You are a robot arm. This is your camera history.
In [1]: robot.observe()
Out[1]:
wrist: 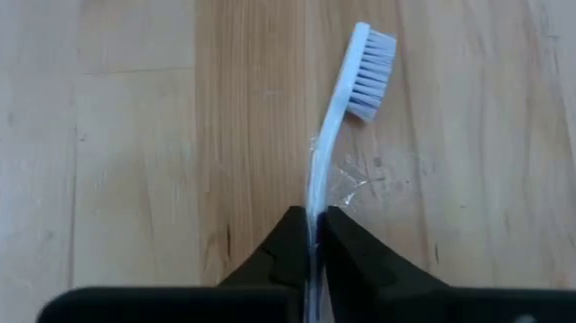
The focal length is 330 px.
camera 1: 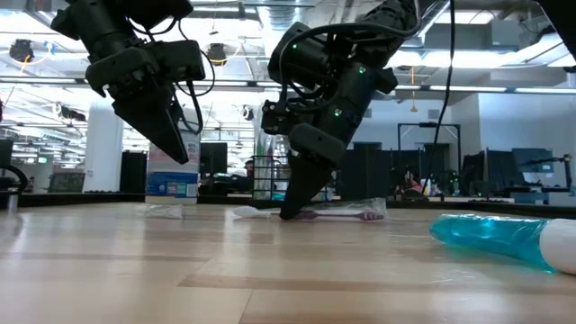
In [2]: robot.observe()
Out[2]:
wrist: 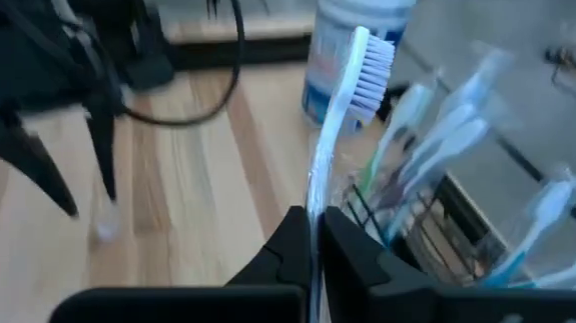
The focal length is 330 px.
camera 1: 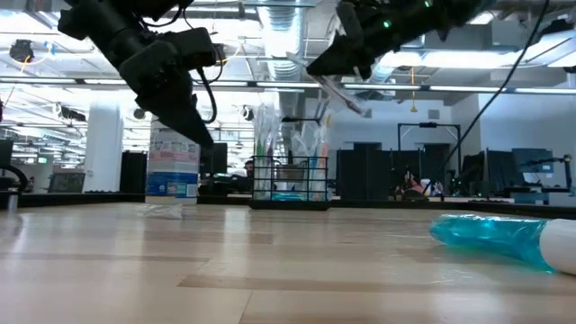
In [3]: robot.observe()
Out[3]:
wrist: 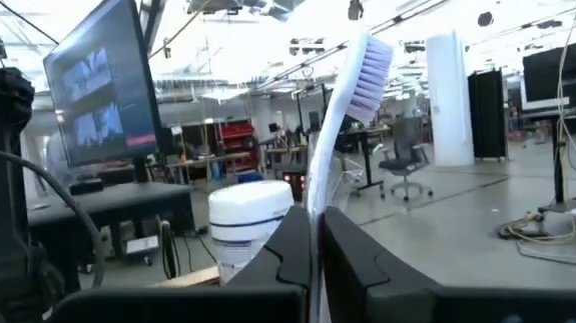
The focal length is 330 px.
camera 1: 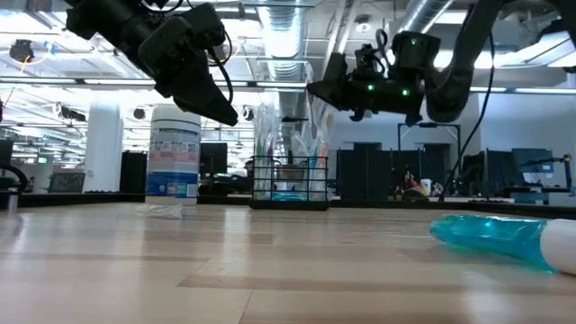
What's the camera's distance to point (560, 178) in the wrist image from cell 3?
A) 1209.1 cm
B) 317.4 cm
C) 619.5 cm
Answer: B) 317.4 cm
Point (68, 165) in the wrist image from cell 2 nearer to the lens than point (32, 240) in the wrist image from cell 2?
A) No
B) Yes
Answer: A) No
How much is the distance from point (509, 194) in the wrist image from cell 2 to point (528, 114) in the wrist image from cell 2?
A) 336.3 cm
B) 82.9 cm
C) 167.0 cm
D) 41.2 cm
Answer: B) 82.9 cm
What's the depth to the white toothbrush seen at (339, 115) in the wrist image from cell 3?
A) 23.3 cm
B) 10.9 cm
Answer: B) 10.9 cm
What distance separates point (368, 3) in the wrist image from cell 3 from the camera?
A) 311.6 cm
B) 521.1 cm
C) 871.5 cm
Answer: B) 521.1 cm
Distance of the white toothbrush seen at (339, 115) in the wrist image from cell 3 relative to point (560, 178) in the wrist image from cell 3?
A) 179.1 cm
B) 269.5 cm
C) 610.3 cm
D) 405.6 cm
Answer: D) 405.6 cm
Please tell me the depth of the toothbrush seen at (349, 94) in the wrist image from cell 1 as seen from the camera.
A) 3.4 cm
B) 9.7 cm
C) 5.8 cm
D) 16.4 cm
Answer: B) 9.7 cm
